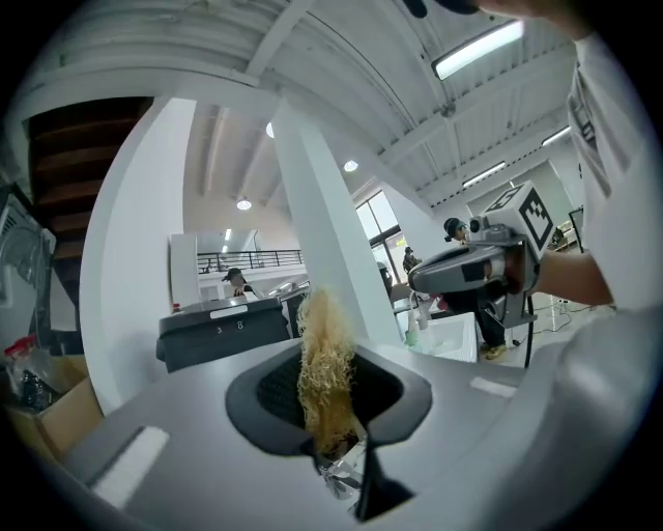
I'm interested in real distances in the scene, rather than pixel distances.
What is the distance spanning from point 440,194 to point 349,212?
478.0 centimetres

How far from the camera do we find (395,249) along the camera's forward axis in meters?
5.84

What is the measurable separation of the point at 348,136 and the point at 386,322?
171.8cm

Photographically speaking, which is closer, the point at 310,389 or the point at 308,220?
the point at 310,389

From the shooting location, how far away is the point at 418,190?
3227 millimetres

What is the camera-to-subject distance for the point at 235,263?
524.4cm

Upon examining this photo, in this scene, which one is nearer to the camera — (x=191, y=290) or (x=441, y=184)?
(x=191, y=290)

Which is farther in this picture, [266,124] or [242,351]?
[266,124]

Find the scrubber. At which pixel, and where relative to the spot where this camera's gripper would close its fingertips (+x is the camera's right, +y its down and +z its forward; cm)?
[326,376], offset (-0.8, 1.4, -2.9)

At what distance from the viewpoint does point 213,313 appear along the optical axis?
0.42m

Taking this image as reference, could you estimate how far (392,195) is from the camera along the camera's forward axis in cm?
529.6

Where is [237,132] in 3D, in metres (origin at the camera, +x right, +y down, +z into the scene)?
(-1.807, -2.664, 2.364)

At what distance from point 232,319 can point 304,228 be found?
1.565 feet

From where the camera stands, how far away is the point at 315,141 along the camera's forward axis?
0.73 metres

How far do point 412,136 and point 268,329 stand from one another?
2.55 metres

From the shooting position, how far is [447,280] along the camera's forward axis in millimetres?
136

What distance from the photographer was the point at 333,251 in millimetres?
566

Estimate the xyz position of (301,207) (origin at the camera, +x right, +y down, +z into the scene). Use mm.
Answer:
(-113, -253, 691)
